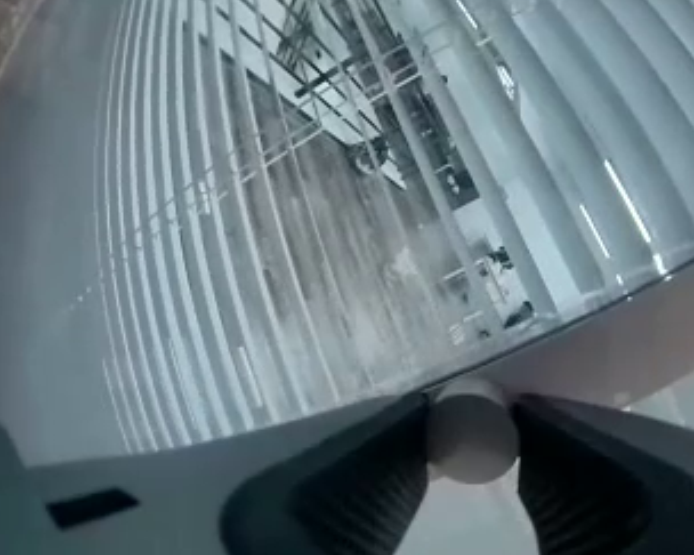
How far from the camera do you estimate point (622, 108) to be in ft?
0.352

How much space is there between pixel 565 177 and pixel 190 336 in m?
0.237

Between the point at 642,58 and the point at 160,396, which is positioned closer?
the point at 642,58

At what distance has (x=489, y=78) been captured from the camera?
0.143 m

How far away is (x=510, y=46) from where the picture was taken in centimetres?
13.8

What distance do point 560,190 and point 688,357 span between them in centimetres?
8.6

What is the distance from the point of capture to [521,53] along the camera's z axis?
13.5cm

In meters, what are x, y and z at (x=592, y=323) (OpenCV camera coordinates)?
(0.083, 0.018, 0.099)

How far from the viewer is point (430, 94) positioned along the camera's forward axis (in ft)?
0.527

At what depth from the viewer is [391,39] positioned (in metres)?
0.176

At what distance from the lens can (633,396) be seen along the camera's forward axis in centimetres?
9.8

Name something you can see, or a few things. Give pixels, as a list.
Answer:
- white knob [473, 439]

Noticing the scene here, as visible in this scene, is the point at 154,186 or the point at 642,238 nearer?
the point at 642,238

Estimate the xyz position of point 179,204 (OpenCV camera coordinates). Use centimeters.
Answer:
(-12.4, -5.0, 25.4)

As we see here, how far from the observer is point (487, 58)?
14.4 centimetres

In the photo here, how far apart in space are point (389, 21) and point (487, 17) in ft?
0.203

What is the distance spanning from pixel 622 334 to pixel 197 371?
0.764 ft
